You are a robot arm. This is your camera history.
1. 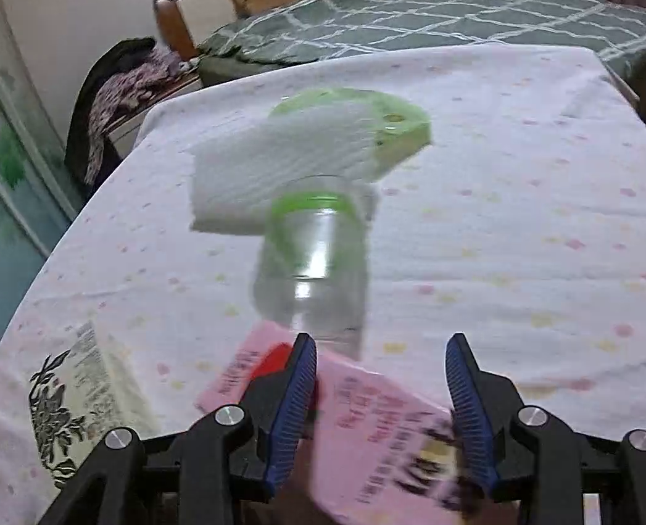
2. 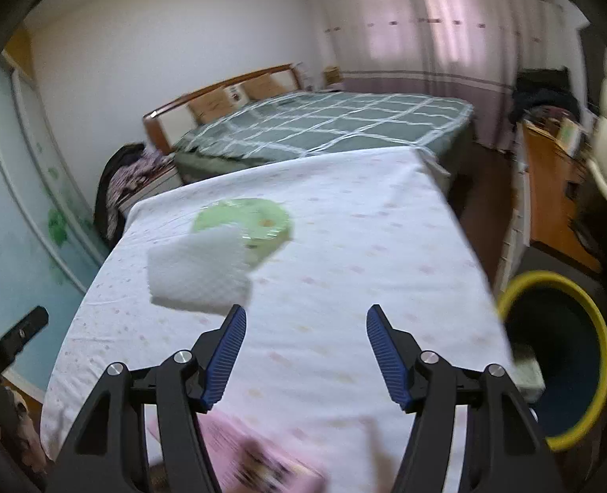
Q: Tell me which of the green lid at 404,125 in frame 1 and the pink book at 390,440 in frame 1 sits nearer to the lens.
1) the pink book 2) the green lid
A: 1) the pink book
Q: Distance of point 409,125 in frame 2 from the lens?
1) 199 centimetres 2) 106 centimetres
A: 2) 106 centimetres
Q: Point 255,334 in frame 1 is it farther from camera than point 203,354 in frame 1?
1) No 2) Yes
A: 1) No
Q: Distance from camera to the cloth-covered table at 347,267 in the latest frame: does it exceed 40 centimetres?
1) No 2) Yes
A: 1) No
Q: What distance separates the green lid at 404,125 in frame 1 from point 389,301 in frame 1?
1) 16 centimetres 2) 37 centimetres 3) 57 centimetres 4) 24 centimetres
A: 1) 16 centimetres
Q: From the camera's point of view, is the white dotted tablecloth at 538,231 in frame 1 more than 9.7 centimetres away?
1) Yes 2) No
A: 1) Yes
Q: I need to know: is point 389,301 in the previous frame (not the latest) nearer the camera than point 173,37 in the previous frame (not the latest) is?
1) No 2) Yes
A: 2) Yes
